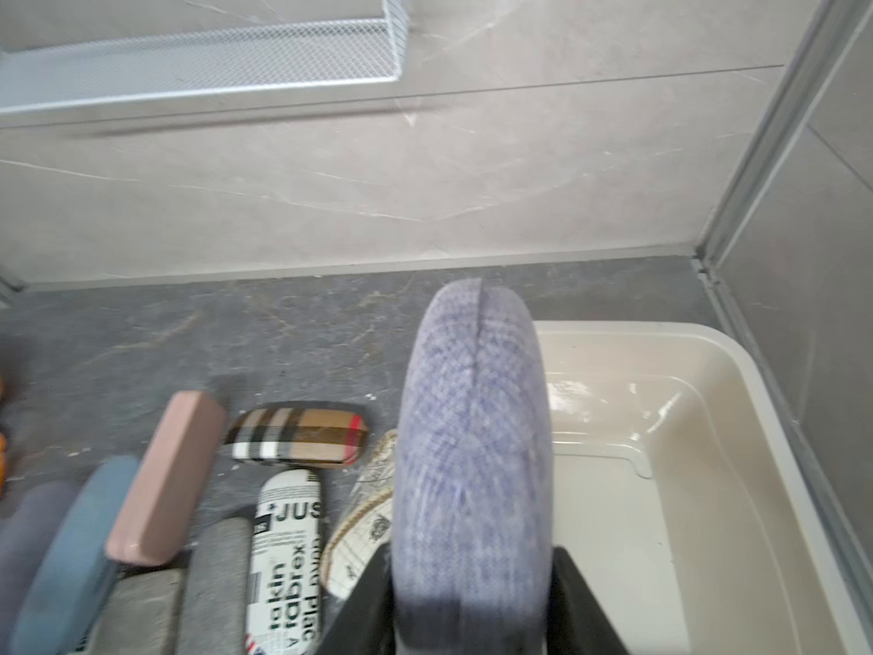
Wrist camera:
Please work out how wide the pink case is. 0.064 metres
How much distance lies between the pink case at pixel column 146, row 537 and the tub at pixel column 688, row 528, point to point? 0.495 metres
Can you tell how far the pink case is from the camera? 0.356 metres
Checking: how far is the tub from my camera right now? 0.343 metres
